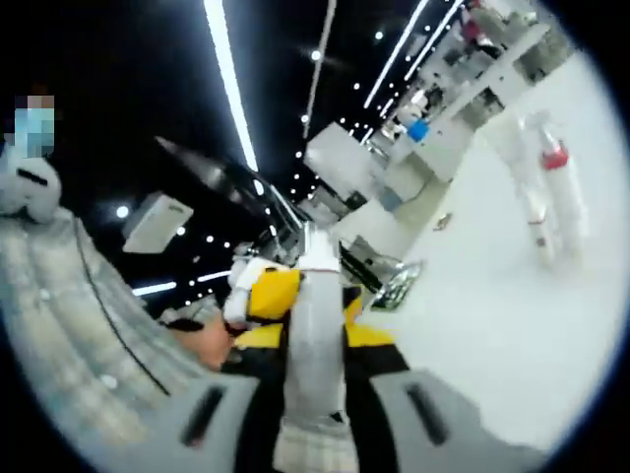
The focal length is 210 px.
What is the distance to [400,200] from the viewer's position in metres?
3.94

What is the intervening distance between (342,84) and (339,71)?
1.590 feet

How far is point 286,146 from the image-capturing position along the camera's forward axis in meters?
4.16

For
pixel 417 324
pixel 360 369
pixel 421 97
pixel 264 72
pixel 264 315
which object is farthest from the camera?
pixel 421 97

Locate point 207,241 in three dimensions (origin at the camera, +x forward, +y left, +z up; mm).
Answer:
(4402, 2531, -191)

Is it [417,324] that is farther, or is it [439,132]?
[439,132]

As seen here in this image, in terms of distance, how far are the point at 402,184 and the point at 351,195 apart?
1.51 m

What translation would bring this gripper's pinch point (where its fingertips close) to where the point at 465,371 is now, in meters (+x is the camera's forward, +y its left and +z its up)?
(0.023, -0.167, -0.108)

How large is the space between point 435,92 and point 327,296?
5.72 m

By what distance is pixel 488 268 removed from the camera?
23.9 cm

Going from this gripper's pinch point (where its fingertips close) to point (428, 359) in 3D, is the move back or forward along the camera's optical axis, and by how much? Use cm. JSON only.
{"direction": "forward", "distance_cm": 9.1}

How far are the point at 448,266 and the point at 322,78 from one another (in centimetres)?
389.3

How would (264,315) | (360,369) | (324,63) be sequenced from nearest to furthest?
(360,369) < (264,315) < (324,63)

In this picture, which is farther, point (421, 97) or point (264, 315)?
point (421, 97)

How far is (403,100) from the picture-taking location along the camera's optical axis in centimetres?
447.3

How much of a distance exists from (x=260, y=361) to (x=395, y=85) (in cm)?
652.7

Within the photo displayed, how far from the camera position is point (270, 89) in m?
2.39

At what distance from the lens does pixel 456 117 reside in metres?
1.72

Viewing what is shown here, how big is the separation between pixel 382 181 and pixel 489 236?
13.270 feet

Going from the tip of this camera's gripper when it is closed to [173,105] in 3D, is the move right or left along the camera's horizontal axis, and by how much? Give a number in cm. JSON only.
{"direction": "left", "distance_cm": 150.7}

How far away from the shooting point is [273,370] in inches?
2.48

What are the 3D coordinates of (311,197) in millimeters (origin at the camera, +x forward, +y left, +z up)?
(5680, 80, 1008)

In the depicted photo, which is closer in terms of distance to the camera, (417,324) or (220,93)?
(417,324)

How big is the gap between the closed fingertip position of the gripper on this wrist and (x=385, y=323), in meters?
0.32

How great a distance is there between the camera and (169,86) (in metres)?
1.25

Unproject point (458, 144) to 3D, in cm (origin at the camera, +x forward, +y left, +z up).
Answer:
(190.1, -176.9, 110.0)

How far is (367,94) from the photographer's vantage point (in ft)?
14.91
